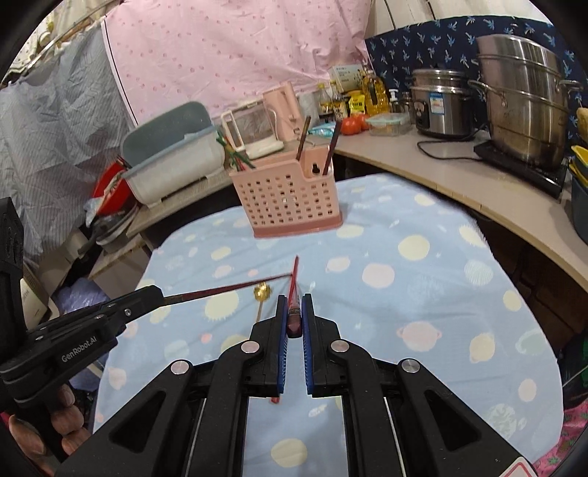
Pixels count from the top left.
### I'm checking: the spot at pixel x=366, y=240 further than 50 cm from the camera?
No

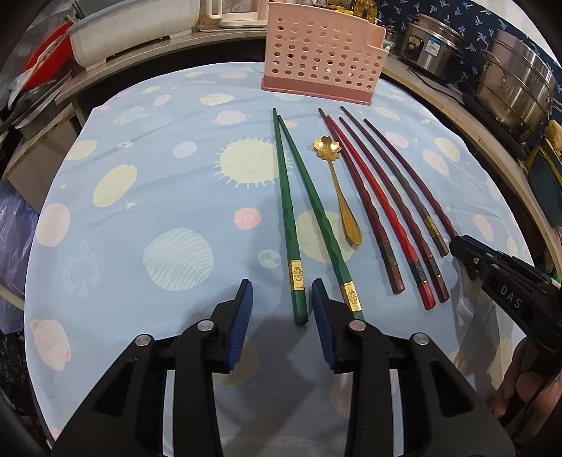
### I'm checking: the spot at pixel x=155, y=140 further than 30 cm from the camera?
No

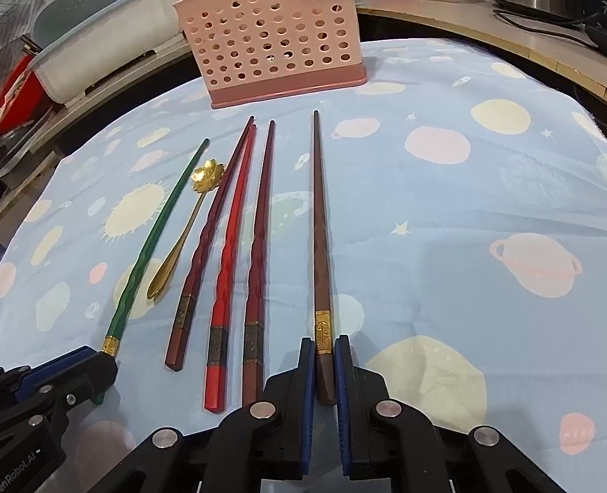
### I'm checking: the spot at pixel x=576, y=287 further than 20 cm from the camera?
No

